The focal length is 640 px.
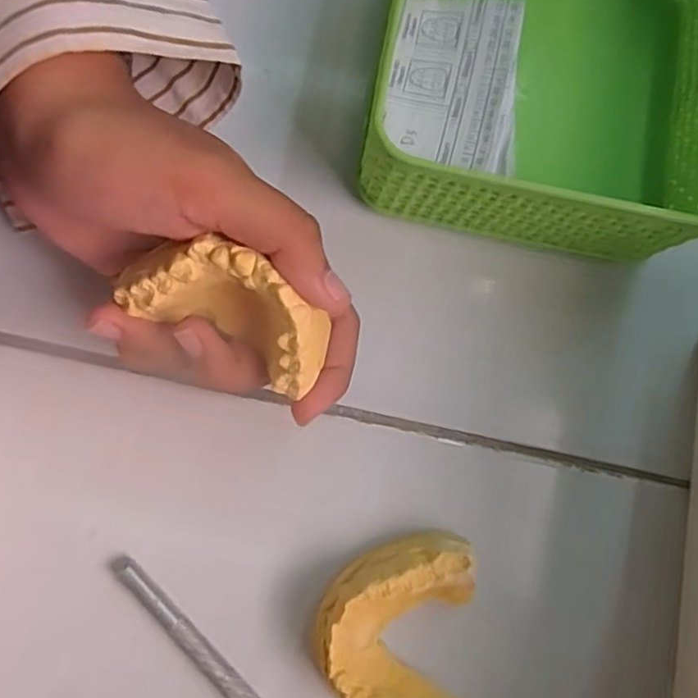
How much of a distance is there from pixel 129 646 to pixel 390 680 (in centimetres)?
9.5

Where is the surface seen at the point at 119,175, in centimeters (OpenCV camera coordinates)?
(-6.2, -4.7, 16.6)

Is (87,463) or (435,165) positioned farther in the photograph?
(87,463)

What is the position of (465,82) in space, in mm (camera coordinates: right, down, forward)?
(46, -108, 247)

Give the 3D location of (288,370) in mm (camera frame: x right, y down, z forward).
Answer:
(-19, 5, 196)

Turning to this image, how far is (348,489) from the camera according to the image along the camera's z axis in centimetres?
25.5

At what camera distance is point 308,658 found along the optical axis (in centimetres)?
24.7

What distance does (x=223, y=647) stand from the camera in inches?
9.53

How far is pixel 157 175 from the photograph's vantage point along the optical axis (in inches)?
6.57

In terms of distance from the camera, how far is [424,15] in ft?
0.82

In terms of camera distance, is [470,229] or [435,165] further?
[470,229]

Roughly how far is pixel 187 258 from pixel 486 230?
126 mm

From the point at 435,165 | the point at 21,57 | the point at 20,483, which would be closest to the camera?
the point at 21,57

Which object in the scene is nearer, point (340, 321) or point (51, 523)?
point (340, 321)

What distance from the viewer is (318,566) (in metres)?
0.25

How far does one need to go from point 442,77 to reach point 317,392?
5.47 inches

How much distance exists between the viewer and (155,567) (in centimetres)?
24.6

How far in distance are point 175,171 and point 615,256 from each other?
0.581ft

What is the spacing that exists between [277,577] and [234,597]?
17 mm

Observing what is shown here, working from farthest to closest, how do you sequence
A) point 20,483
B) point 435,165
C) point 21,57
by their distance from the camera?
1. point 20,483
2. point 435,165
3. point 21,57

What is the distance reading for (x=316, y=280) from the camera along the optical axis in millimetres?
181

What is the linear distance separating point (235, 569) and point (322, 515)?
1.48 inches

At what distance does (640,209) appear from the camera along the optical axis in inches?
7.97
